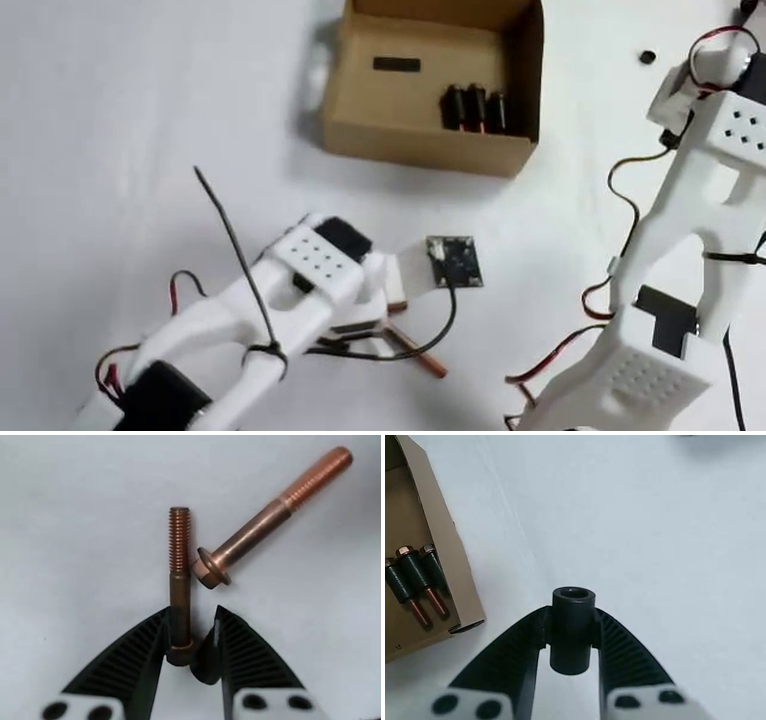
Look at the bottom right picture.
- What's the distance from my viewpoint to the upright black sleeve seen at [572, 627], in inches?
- 5.0 in
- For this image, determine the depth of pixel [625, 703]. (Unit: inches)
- 3.0 in
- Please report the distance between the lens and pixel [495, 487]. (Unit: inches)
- 10.2 in
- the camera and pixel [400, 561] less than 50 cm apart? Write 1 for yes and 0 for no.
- 1
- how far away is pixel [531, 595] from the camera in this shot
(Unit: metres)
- 0.255 m
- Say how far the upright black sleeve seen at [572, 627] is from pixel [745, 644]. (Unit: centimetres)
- 19.8 cm
